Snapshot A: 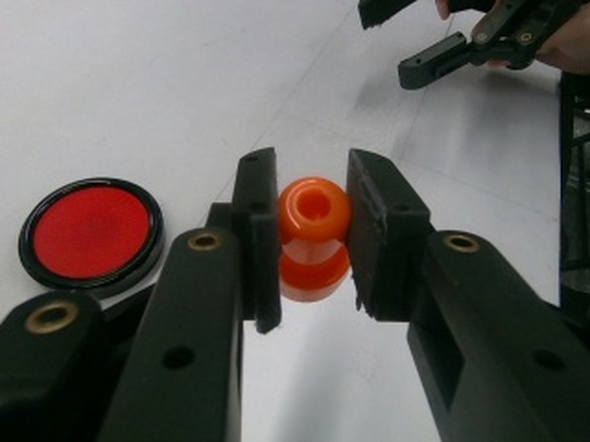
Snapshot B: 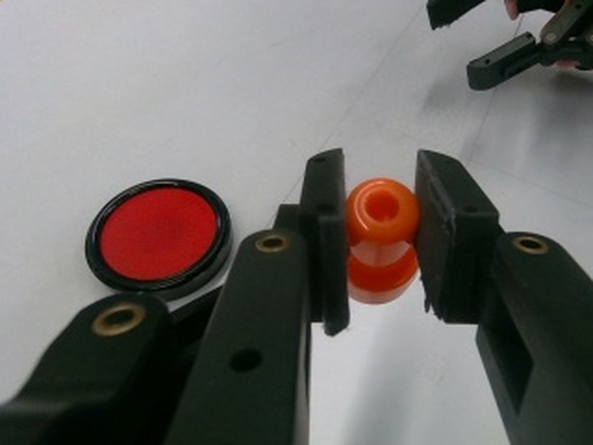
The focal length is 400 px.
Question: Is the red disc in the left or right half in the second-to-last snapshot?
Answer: Left.

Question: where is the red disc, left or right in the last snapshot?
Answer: Left.

